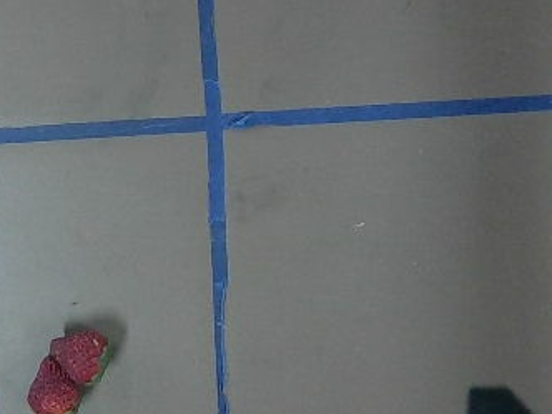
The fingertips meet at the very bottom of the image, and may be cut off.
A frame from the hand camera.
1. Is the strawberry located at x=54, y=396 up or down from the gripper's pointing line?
down
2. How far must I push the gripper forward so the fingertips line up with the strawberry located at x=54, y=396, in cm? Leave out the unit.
29
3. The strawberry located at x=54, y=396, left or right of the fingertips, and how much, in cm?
8 left
